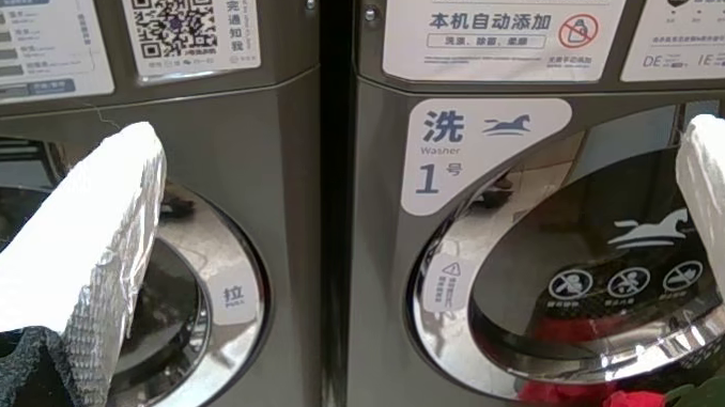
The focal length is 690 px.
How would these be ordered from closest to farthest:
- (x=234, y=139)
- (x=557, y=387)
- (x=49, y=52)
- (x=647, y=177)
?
(x=49, y=52) < (x=234, y=139) < (x=647, y=177) < (x=557, y=387)

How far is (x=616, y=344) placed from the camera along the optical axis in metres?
0.958

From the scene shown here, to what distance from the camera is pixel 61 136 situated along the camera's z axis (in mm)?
589

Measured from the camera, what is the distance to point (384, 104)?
2.040 ft

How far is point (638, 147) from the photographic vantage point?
68.2 centimetres

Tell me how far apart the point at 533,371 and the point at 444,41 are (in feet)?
1.832

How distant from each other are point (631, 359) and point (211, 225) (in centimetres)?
61.3

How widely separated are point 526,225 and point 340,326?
301mm

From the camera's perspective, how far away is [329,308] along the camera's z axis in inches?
36.52

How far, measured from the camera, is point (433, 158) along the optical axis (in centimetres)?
66.0

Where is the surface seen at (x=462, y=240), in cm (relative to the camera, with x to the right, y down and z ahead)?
(10.7, 3.9, 75.2)

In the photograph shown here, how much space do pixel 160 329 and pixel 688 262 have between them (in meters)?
0.643

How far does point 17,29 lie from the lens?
0.509 metres

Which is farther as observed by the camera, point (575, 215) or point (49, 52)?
point (575, 215)

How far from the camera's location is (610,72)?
23.49 inches

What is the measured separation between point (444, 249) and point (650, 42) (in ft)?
0.991

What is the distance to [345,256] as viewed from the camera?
812mm

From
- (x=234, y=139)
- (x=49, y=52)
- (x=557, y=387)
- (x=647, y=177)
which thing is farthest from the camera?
(x=557, y=387)

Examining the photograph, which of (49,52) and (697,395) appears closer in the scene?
(49,52)

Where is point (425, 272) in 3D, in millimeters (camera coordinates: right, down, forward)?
(70, 77, 789)

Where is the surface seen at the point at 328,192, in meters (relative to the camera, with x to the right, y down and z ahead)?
(-0.039, -0.013, 0.790)

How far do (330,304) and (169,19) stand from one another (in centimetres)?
48.4

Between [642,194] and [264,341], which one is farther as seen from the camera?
[264,341]
